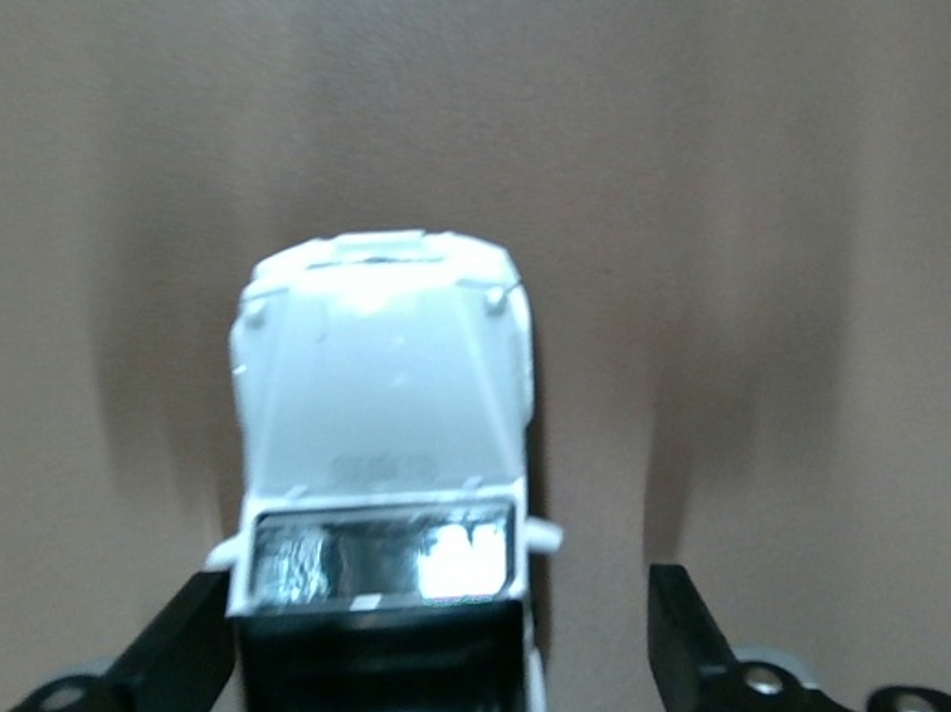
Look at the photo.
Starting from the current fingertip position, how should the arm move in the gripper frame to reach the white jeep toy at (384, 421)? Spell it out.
Left zero inches, up two inches and back one inch.
